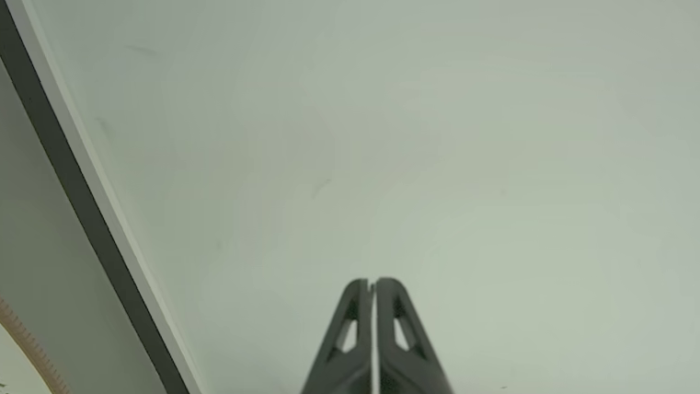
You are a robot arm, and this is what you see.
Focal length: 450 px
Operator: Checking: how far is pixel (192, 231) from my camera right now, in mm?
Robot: 667
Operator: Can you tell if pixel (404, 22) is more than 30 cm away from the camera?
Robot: Yes.
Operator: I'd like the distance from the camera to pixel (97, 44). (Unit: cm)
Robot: 58.8
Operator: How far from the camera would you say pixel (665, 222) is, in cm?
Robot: 59.1
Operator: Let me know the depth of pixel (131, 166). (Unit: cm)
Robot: 64.0
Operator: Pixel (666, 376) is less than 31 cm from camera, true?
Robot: No.
